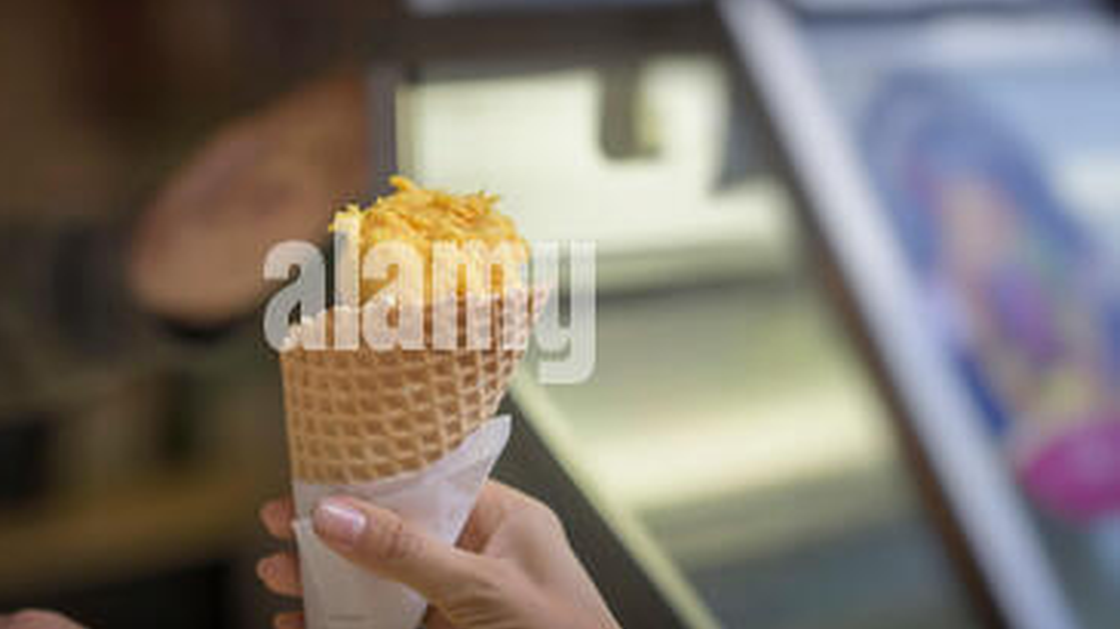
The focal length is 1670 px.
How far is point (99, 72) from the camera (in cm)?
63.0
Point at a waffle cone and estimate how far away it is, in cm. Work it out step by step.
Location: (397, 388)
Endpoints: (286, 437), (541, 305)
Span in pixels = sqrt((541 - 286)**2 + (437 - 305)**2) = 287 px
True span ~ 9.5 cm
Depth = focal length * true span / span in pixels = 1670 * 9.5 / 287 = 55.3 cm
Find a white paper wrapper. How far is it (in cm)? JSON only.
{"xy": [375, 602], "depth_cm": 55.2}
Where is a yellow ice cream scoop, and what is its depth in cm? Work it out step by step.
Location: (431, 243)
Endpoints: (332, 231), (529, 250)
Span in pixels = sqrt((529 - 332)**2 + (250 - 231)**2) = 198 px
True span ~ 6.5 cm
Depth = focal length * true span / span in pixels = 1670 * 6.5 / 198 = 54.8 cm
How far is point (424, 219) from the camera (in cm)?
55.1
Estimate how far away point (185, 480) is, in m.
0.600
